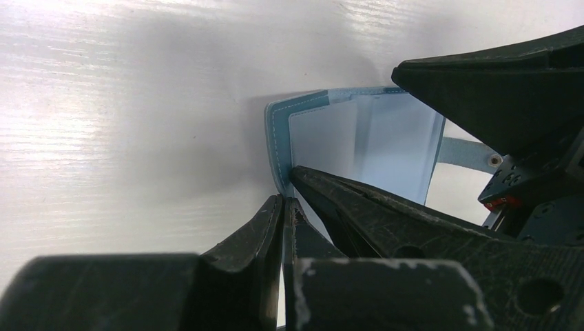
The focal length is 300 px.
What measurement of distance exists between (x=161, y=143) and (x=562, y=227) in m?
0.170

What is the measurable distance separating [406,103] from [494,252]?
157mm

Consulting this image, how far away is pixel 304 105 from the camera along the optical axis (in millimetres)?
174

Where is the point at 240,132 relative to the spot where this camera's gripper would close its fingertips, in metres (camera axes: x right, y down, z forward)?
(-0.027, -0.038, 0.022)

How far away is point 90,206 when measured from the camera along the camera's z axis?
0.156 meters

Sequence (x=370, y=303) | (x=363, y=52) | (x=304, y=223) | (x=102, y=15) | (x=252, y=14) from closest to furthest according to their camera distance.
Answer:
(x=370, y=303) → (x=304, y=223) → (x=102, y=15) → (x=252, y=14) → (x=363, y=52)

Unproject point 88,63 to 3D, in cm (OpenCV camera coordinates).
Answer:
(-9.2, -4.7, 13.1)

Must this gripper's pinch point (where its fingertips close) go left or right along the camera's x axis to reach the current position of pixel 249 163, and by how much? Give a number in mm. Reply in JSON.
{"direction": "left", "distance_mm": 23}

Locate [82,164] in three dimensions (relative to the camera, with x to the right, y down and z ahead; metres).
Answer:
(-0.106, -0.002, 0.146)

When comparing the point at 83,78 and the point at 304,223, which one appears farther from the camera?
the point at 83,78

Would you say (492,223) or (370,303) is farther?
(492,223)

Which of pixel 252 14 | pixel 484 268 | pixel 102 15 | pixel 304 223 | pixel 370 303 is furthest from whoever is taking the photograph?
pixel 252 14

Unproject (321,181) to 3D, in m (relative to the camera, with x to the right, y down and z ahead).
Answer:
(0.011, 0.005, 0.134)

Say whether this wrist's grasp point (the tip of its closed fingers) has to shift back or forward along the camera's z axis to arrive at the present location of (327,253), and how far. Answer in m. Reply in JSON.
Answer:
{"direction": "back", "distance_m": 0.070}

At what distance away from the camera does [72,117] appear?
137mm

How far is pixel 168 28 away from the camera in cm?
13.8

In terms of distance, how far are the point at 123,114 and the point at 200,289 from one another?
138 mm

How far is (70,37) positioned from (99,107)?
0.099 ft

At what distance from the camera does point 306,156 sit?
18.9 cm

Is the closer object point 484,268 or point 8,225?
point 484,268

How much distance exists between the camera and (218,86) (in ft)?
0.514

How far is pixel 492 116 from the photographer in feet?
0.506

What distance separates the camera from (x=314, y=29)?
16.4 centimetres

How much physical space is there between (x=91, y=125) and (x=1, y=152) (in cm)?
3.8

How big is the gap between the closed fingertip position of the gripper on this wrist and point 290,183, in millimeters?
13

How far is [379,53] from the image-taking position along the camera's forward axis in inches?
7.31

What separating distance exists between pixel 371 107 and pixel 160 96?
129 mm
